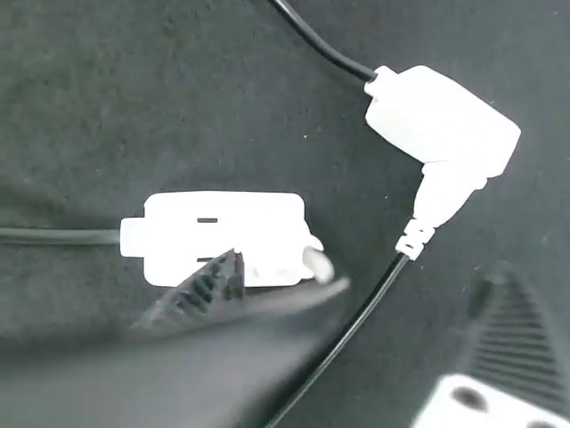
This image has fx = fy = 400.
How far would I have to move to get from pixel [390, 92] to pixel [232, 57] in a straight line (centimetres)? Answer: Just about 5.7 cm.
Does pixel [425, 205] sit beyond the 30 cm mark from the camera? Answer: no
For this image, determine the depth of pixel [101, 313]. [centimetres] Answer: Its depth is about 12.6 cm.
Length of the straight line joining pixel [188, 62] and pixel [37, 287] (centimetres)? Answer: ~8.4 cm
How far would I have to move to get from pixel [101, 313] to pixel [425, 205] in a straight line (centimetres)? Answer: I'd say 11.9 cm.
